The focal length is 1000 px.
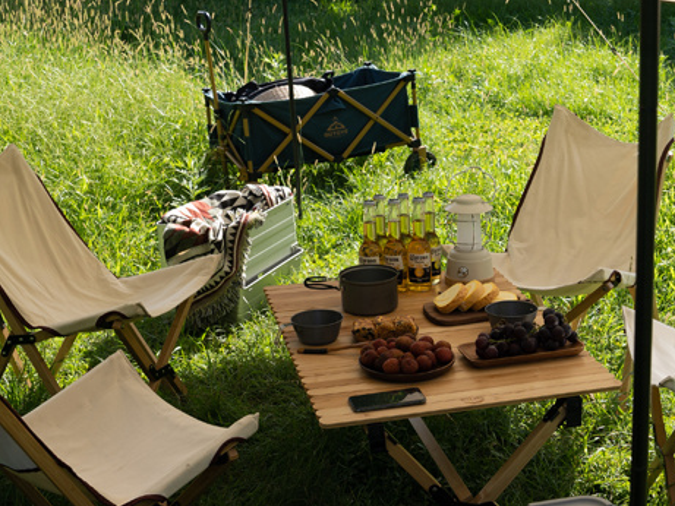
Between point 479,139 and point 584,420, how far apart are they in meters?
3.27

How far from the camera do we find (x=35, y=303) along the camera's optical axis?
3.74 metres

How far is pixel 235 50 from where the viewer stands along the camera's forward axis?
852 cm

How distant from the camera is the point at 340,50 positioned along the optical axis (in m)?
8.20

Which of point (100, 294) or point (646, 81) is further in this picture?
point (100, 294)

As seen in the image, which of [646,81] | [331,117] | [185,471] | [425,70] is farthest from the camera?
[425,70]

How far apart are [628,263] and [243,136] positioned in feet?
7.82

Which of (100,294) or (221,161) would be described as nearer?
(100,294)

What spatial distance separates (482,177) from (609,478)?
2.73 m

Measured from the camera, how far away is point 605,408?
350cm

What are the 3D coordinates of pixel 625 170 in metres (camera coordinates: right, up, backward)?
(1.20, 0.34, -4.05)

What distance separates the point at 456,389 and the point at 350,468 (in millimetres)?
727

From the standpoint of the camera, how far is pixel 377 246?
3.51 m

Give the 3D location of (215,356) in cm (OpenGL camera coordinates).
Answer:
(-49, -42, -414)

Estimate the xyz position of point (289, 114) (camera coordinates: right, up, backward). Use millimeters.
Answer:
(-258, 750, -5436)

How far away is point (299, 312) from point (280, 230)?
134cm

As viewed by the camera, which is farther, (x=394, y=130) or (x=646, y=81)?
(x=394, y=130)

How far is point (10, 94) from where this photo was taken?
6415 millimetres

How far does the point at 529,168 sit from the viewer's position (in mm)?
5681

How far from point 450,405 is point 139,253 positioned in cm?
273

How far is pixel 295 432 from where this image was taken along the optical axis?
3522mm

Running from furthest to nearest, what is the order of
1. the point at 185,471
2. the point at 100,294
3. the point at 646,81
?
the point at 100,294 > the point at 185,471 > the point at 646,81

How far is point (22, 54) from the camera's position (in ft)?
23.7
